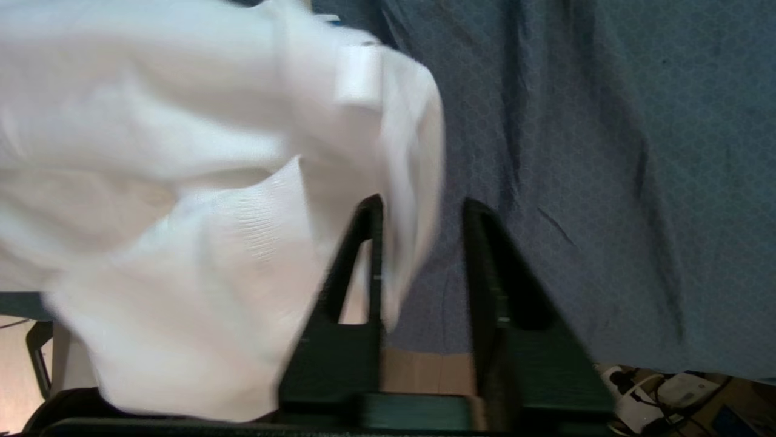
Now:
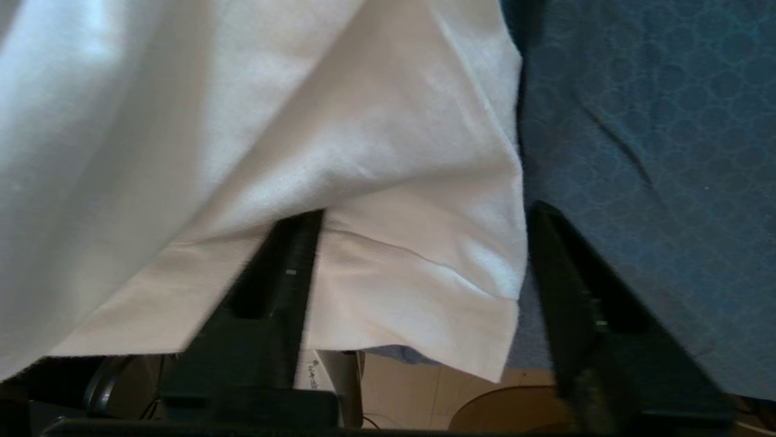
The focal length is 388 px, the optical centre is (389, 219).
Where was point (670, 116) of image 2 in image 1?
[580, 204]
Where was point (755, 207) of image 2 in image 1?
[625, 242]
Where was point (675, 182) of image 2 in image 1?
[587, 232]
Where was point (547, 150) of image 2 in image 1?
[531, 219]
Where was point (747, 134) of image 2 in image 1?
[613, 210]
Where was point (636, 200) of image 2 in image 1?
[572, 240]
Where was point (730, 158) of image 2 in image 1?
[609, 221]
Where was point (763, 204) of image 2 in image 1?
[628, 241]
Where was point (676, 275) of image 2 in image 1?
[598, 278]
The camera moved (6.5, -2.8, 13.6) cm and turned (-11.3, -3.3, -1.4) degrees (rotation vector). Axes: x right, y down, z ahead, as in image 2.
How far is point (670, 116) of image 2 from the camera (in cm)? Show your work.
Same point in image 1: (580, 204)
Lens distortion: small
With the camera's turn undone = (580, 204) rotated by (11.3, 3.3, 1.4) degrees = (616, 129)
Disparity in x = 616 − 670 = -54 px
Pixels from centre = 616 − 389 = 227 px
Depth = (focal length × move right − pixels from centre × move ahead) / disparity = (388 × 6.5 − 227 × 13.6) / (-54) = (2522 − 3087.2) / (-54) = -565.2 / (-54) = 10.5 cm
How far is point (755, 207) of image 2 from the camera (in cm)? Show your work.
Same point in image 1: (625, 242)
Lens distortion: too large to triangulate
Depth ≈ 12.0 cm
